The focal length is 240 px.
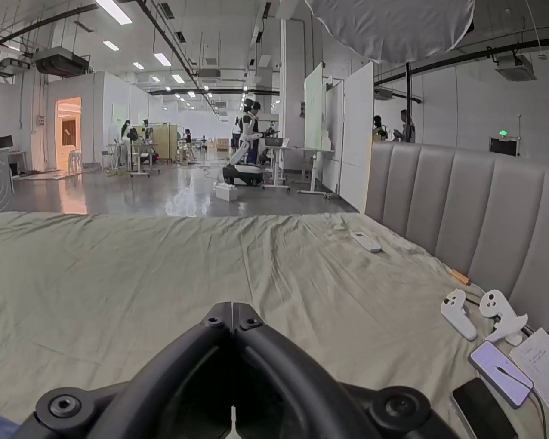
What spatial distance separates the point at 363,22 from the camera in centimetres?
88.0

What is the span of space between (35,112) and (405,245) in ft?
28.172

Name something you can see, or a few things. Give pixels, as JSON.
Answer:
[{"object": "padded headboard", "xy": [491, 204]}]

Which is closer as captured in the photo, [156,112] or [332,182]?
[332,182]

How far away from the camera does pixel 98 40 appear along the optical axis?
15.002 feet

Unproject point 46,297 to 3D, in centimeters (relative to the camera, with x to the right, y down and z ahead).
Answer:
(-48.6, 18.8, 35.7)

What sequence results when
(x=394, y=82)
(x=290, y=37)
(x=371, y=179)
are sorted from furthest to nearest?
(x=394, y=82), (x=290, y=37), (x=371, y=179)

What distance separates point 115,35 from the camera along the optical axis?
472.0cm

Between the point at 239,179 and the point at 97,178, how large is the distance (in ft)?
11.304

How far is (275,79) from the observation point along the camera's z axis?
269.97 inches

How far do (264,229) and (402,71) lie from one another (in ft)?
30.284

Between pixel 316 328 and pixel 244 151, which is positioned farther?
pixel 244 151

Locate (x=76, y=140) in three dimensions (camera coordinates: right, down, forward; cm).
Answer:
(-585.9, -232.6, 536.8)

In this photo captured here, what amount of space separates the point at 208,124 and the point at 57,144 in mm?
4857

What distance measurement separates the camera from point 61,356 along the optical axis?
0.811ft

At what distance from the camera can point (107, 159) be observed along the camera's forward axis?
5.519m

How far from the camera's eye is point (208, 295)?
50.1cm

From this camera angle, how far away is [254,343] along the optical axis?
3.17 inches
